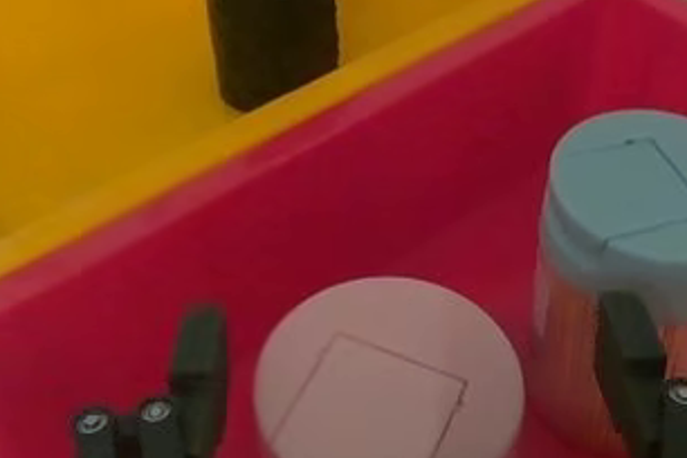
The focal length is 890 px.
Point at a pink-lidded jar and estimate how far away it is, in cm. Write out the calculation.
Position in the image: (385, 409)
Edge pixels: (254, 401), (522, 384)
Apparent size = √((522 − 254)² + (401 − 384)²) = 269 px
Actual size ≈ 4.9 cm
Depth = focal length × actual size ÷ apparent size = 890 × 4.9 ÷ 269 = 16.2 cm
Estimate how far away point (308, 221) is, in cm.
24.5
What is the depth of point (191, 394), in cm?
15.2
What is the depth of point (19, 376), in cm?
20.0
